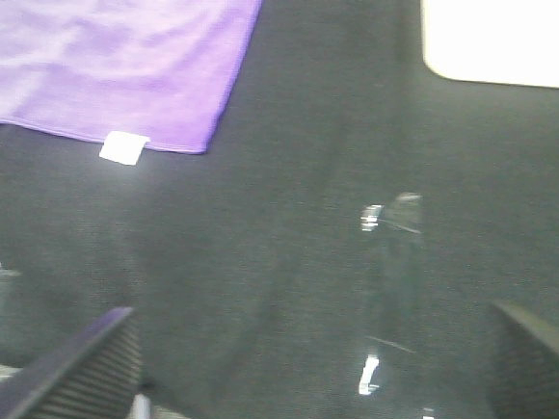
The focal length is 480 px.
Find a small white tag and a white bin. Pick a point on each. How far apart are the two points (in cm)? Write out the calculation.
Small white tag: at (123, 146), depth ≈ 41.9 cm
White bin: at (519, 38), depth ≈ 50.9 cm
Difference across the image ≈ 40.1 cm
Depth difference = 50.9 - 41.9 = 9.0 cm
Distance = sqrt(difference across the image^2 + depth difference^2) = sqrt(40.1^2 + 9.0^2) = 41.1 cm
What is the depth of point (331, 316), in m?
0.34
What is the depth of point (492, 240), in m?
0.38
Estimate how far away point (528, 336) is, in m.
0.10
